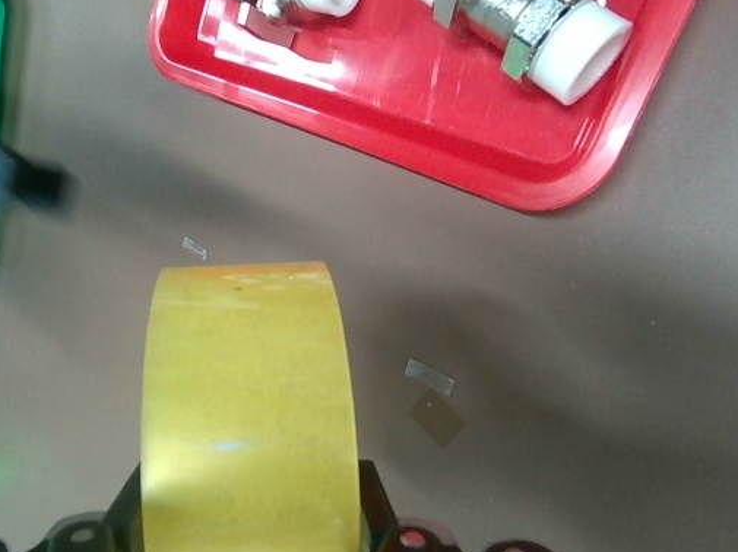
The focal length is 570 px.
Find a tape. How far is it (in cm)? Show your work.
Position in the image: (249, 451)
Edges: (142, 449), (355, 445)
Size in the image = √((355 − 142)² + (449 − 445)²) = 213 px
Real size ≈ 5.2 cm
Depth = focal length × real size ÷ size in the image = 570 × 5.2 ÷ 213 = 13.9 cm
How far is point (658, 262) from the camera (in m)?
0.266
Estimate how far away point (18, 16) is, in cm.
56.1
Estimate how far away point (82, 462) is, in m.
0.559
